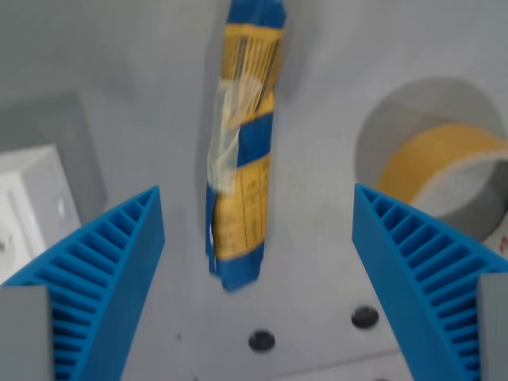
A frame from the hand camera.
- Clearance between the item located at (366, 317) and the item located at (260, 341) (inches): 2 inches
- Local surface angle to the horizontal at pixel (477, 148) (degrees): 89°
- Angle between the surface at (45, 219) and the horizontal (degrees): 87°
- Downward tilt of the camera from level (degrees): 70°
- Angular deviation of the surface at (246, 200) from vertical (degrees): 47°
